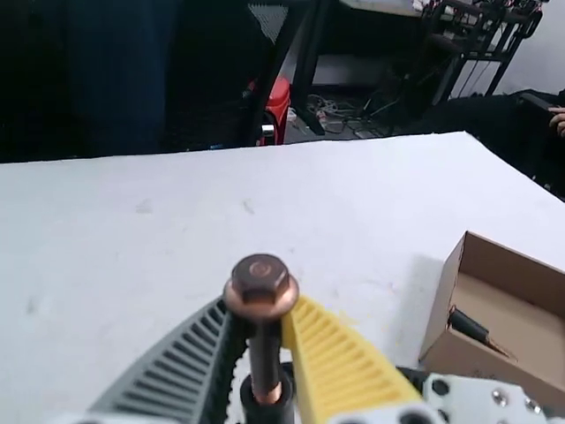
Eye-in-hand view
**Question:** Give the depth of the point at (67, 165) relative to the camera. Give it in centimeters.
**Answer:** 51.6 cm

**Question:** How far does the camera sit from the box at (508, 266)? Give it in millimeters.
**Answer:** 462 mm

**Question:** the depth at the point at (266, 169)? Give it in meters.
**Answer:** 0.571 m

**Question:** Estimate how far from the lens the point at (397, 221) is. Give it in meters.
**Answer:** 0.537 m

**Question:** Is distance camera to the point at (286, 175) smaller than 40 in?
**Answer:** Yes

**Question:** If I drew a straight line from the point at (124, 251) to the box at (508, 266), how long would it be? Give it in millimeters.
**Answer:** 425 mm

